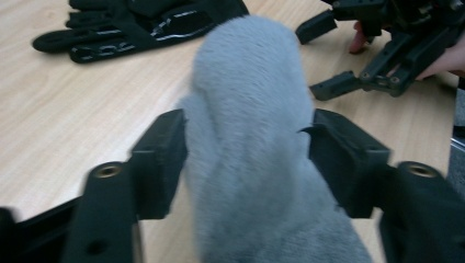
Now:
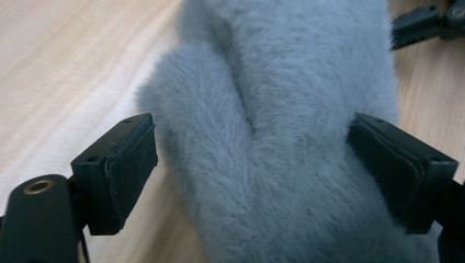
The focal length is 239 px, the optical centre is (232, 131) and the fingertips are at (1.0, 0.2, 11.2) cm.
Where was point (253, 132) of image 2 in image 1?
[226, 150]
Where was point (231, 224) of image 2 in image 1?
[216, 198]
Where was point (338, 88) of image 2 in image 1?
[276, 123]
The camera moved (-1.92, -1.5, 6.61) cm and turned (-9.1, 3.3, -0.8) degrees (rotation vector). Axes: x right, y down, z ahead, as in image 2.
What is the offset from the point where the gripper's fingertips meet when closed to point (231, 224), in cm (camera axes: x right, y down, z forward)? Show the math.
Match in image 1: (216, 198)
Lens distortion: small
With the camera's turn undone = (216, 198) rotated by (9.1, -3.3, 0.8) degrees = (202, 158)
Disparity in y = 158 - 224 = -66 px
Pixels from centre = 158 - 131 = 27 px
Depth = (focal length · move down - pixels from centre · move ahead) / disparity = (239 · (-1.5) - 27 · 6.61) / (-66) = (-358.5 - 178.47) / (-66) = -536.97 / (-66) = 8.1 cm
Right of the camera = (x - centre x) · depth / focal length = (231 - 232) · 8.1 / 239 = 0.0 cm
Down from the camera = (y - centre y) · depth / focal length = (224 - 131) · 8.1 / 239 = 3.2 cm
Offset = (right, down, depth) - fingertips = (0.0, 3.2, 8.1) - (1.0, 0.2, 11.2) = (-1.0, 3.0, -3.1) cm
Between the fingers? no
